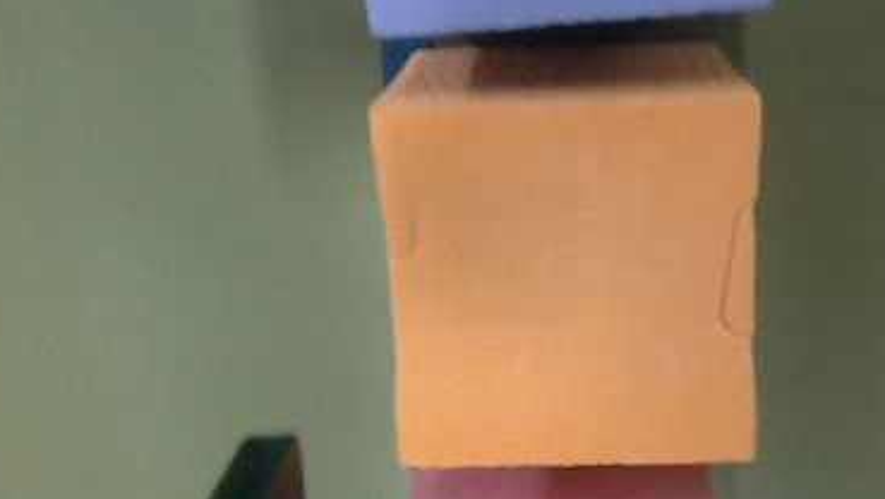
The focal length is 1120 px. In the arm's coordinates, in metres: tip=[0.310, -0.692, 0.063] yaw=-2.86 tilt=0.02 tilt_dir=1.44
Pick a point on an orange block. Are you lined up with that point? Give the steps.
Orange block: pixel (569, 188)
Where the gripper would land: (635, 402)
Error right in the image ≈ -0.010 m
Error up in the image ≈ 0.034 m
Image right, in the arm's axes = (cos(yaw), sin(yaw)) = (cos(-2.86), sin(-2.86)) = (-0.961, -0.278)
Image up, in the arm's axes = (-sin(yaw), cos(yaw)) = (0.278, -0.961)
Move = error right × image right + error up × image up = -0.010 × (-0.961, -0.278) + 0.034 × (0.278, -0.961) = (0.019, -0.030) m
Target = tip + move = (0.310, -0.692) + (0.019, -0.030) = (0.329, -0.722) m
Length of the move = √(0.019² + (-0.030)²) = 0.036 m
Lined up (within 0.02 m)? 0.036 ≥ 0.02, so no
